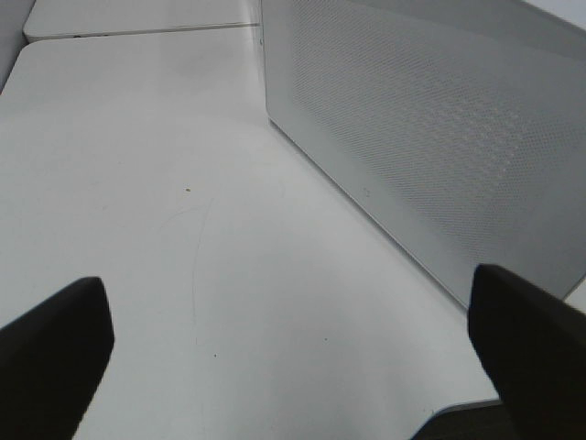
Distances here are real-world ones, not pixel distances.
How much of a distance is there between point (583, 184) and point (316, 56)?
23.6cm

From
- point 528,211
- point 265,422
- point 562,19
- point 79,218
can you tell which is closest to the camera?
point 562,19

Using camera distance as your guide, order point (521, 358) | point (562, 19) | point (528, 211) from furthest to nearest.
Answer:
point (528, 211) > point (562, 19) > point (521, 358)

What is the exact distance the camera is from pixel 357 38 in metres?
0.341

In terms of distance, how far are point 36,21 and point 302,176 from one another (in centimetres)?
53.0

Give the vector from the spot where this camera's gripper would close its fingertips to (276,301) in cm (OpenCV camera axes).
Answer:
(-1.2, 5.6, 27.0)

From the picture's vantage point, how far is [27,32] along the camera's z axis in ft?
2.265

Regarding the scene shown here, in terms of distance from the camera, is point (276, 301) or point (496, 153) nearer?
point (496, 153)

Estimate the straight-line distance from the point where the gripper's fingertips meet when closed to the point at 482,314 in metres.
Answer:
0.049

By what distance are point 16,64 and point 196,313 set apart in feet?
1.594

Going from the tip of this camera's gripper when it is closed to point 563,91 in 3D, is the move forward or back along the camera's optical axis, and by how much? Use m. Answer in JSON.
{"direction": "forward", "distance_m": 0.107}

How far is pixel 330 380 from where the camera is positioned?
1.137 feet

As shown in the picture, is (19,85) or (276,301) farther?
(19,85)

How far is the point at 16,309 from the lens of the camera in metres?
0.390

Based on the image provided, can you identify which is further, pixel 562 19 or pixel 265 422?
pixel 265 422

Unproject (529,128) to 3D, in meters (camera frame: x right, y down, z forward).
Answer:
(0.132, -0.040, 0.253)

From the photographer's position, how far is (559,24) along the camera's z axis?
21.6 centimetres

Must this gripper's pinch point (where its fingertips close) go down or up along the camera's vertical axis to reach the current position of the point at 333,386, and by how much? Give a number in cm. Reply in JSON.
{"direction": "down", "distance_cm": 10.9}

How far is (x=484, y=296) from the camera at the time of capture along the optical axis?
114 mm

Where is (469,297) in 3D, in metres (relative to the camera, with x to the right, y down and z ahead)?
(0.144, 0.079, 0.369)

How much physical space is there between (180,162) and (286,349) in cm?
24.5

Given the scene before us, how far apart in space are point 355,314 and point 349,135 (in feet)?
0.519

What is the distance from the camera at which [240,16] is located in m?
0.716

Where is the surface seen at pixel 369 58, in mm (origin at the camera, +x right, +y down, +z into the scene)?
(59, -106, 340)

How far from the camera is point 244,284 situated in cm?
40.2

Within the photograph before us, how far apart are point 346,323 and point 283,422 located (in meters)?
0.092

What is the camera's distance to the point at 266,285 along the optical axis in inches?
15.78
